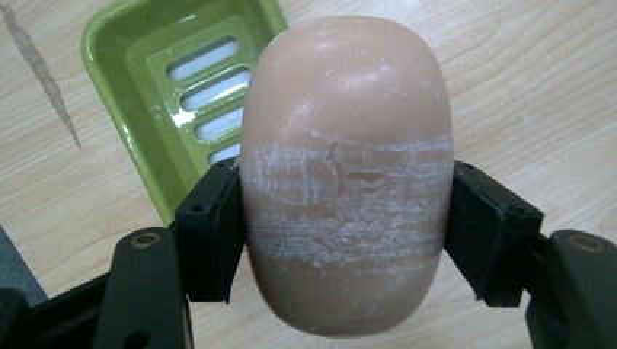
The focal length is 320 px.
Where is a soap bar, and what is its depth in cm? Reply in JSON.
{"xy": [345, 151], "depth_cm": 6.4}
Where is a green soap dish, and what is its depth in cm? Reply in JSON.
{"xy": [170, 51], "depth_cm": 17.0}
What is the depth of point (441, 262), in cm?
18.9
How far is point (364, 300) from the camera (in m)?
0.07
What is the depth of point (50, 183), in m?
0.19
